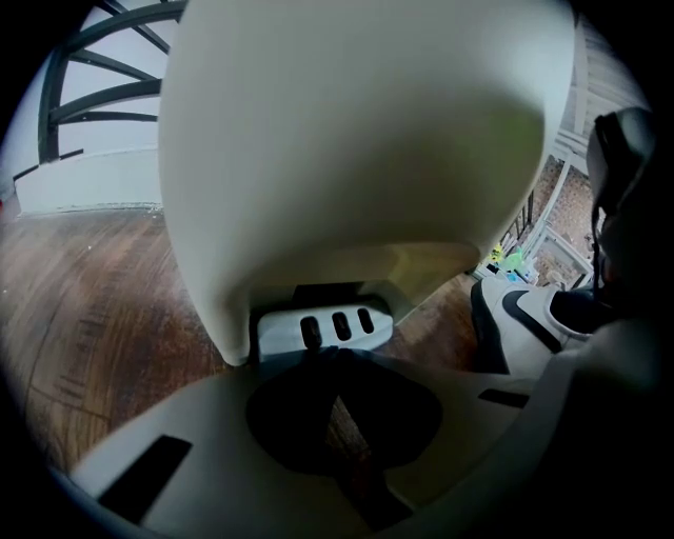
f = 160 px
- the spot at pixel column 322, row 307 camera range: 118 millimetres.
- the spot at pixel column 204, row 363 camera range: 82 millimetres.
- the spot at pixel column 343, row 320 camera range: 123 millimetres.
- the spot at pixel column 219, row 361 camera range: 88 millimetres.
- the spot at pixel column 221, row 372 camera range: 83 millimetres.
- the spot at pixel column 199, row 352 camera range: 86 millimetres.
